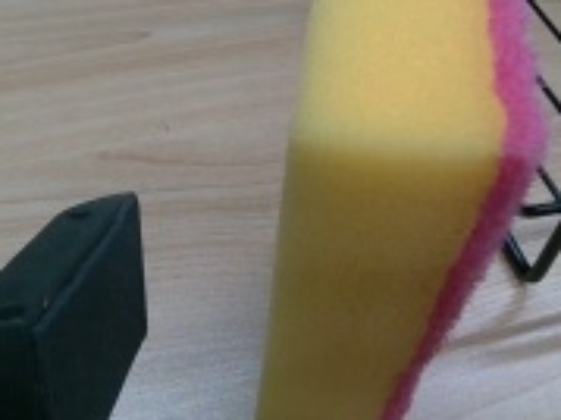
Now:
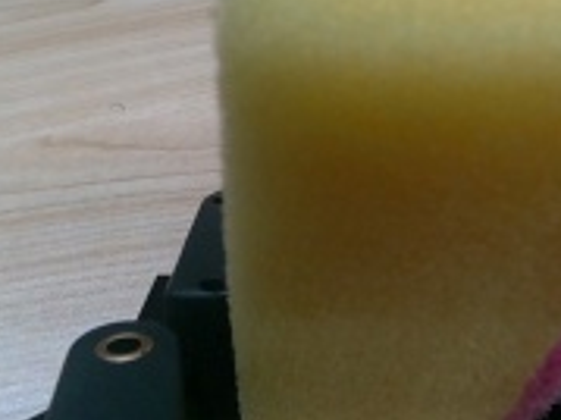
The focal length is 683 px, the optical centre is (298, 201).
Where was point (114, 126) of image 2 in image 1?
[161, 144]
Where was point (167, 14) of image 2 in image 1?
[205, 48]
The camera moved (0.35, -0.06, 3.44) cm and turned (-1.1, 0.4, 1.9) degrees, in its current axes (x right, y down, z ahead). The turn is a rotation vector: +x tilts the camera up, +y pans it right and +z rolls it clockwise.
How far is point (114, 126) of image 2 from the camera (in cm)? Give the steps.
Match in image 1: (161, 144)
Lens distortion: small
Corrected for the turn = (161, 144) rotated by (1.1, -0.4, -1.9) degrees = (154, 135)
Parallax in x = 154 − 114 = 40 px
Pixels from centre = 154 − 298 = -144 px
Depth = (focal length × move right − pixels from centre × move ahead) / parallax = (683 × 0.35 − (-144) × 3.44) / 40 = (239.05 − (-495.36)) / 40 = 734.41 / 40 = 18.4 cm
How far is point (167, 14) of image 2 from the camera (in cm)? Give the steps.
Match in image 1: (205, 48)
Lens distortion: small
Corrected for the turn = (205, 48) rotated by (1.1, -0.4, -1.9) degrees = (194, 37)
Parallax in x = 194 − 167 = 27 px
Pixels from centre = 194 − 298 = -104 px
Depth = (focal length × move right − pixels from centre × move ahead) / parallax = (683 × 0.35 − (-104) × 3.44) / 27 = (239.05 − (-357.76)) / 27 = 596.81 / 27 = 22.1 cm
